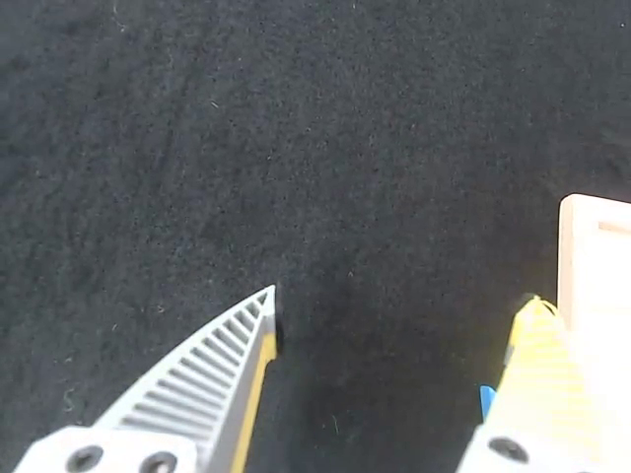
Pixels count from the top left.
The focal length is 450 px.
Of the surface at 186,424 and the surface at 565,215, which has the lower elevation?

the surface at 565,215

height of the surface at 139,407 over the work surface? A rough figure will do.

73 mm

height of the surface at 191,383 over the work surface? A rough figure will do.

67 mm

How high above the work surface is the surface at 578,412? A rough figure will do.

80 mm

